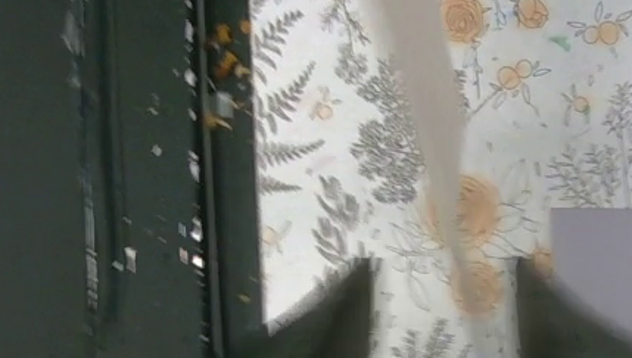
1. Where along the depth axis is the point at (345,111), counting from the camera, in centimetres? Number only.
35.2
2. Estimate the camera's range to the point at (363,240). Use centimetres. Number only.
34.6
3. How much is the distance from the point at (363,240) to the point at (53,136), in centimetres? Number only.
17.6
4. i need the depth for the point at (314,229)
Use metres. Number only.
0.352
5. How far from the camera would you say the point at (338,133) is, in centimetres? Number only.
35.3
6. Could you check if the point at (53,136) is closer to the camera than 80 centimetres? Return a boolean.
True
